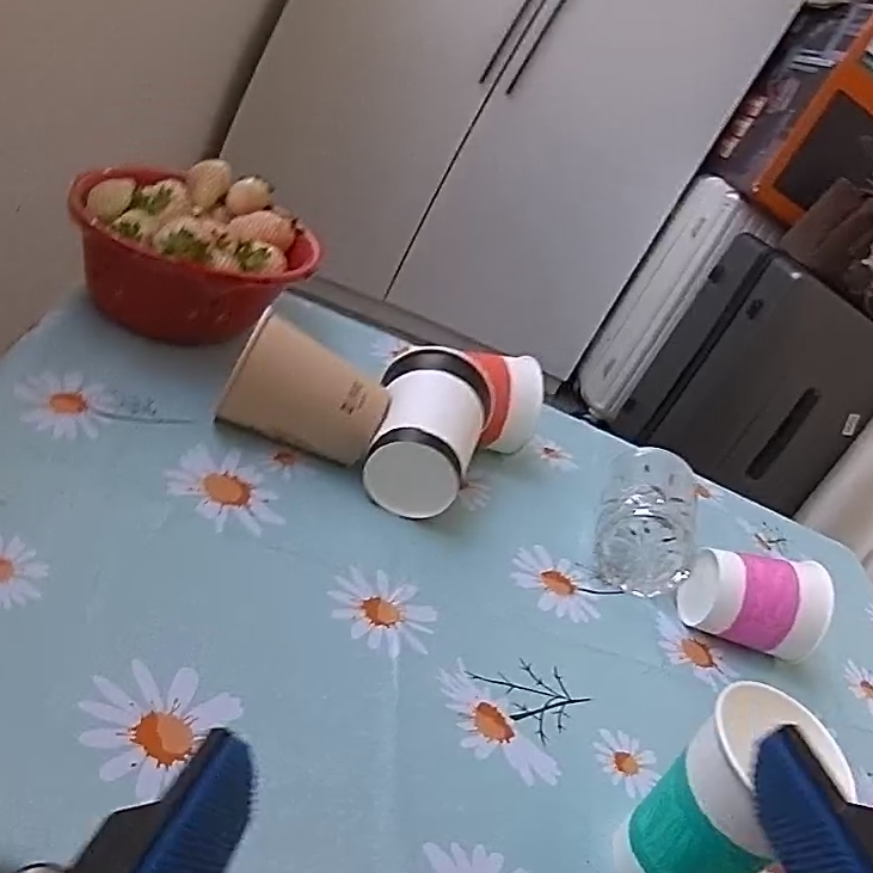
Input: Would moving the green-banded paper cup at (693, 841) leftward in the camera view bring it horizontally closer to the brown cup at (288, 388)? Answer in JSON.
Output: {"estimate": "yes"}
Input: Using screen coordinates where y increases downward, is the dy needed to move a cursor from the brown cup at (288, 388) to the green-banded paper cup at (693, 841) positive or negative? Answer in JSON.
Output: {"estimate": "positive"}
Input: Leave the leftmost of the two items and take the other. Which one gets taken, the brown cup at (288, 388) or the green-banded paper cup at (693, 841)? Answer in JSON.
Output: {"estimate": "the green-banded paper cup"}
